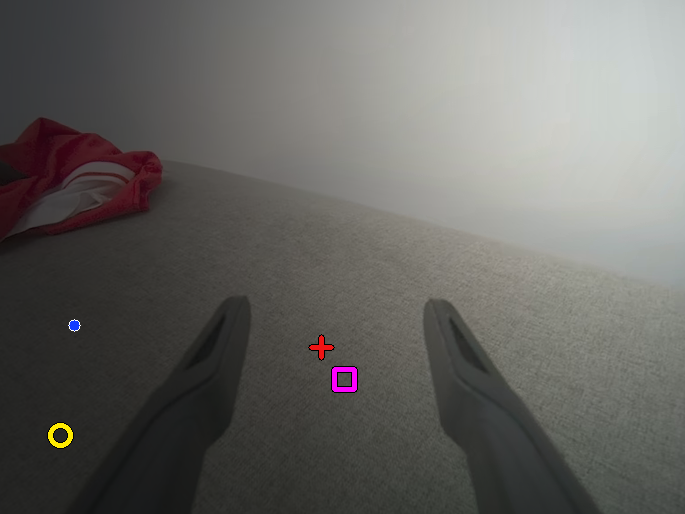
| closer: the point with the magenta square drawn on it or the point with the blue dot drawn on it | The point with the magenta square drawn on it. |
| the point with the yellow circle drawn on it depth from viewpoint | 0.182 meters. |
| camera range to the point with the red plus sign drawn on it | 0.212 meters. |
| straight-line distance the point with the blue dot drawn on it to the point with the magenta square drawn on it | 0.154 meters. |
